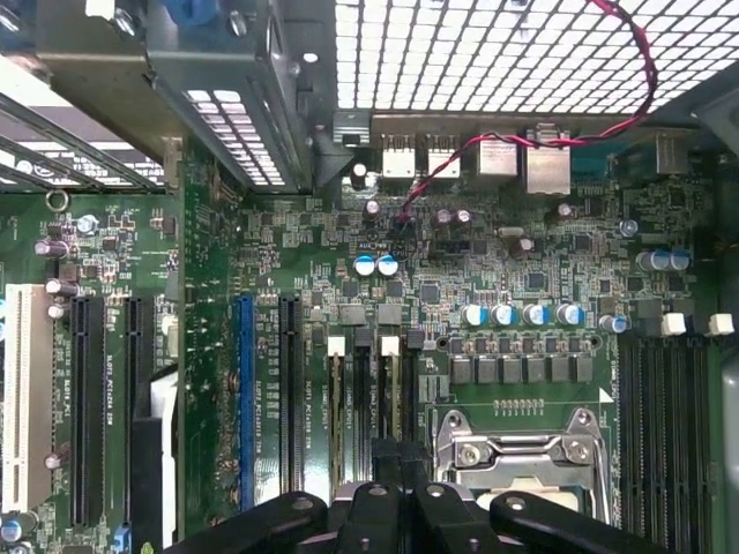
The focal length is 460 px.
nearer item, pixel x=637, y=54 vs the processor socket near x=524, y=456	Pixel x=637, y=54
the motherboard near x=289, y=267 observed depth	0.191m
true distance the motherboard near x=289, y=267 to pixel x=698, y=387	0.181m
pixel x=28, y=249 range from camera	0.186m
